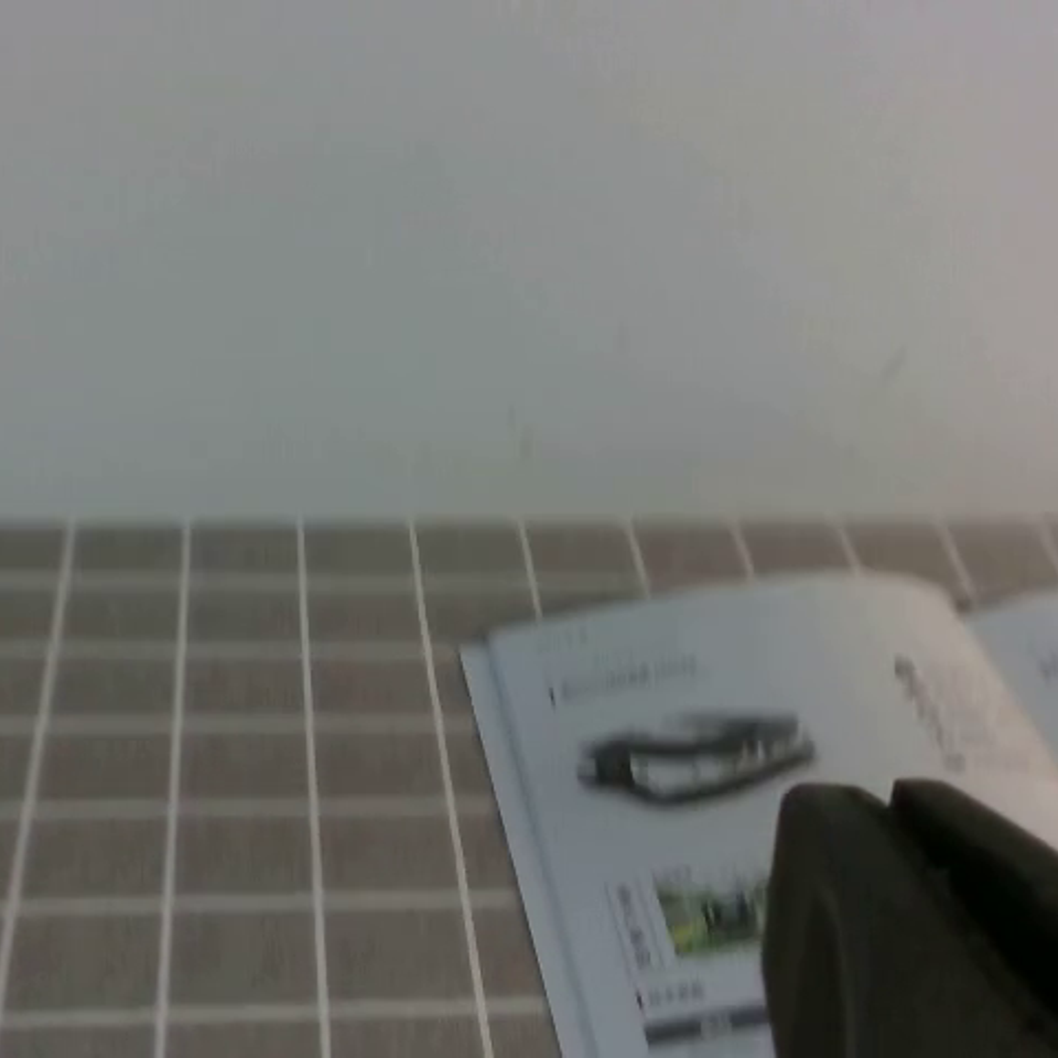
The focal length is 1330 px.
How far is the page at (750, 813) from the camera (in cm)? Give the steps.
True size ≈ 20.3 cm
Endpoints: (519, 870), (1041, 743)
Apparent size = √((1041 - 519)² + (870 - 743)²) = 537 px
Distance from the camera = focal length × true size / apparent size = 1330 × 20.3 / 537 = 50.3 cm
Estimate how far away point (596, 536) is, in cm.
60.8
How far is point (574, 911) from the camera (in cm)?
44.7
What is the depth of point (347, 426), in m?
0.551
